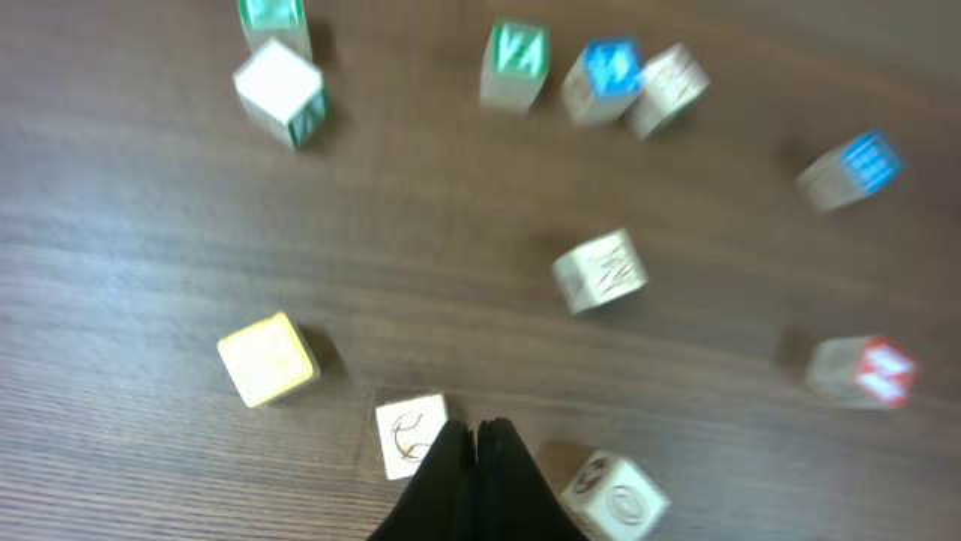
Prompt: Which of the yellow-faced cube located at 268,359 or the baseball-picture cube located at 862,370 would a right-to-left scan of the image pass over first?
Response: the baseball-picture cube

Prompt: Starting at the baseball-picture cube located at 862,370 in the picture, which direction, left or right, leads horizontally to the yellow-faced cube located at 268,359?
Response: left

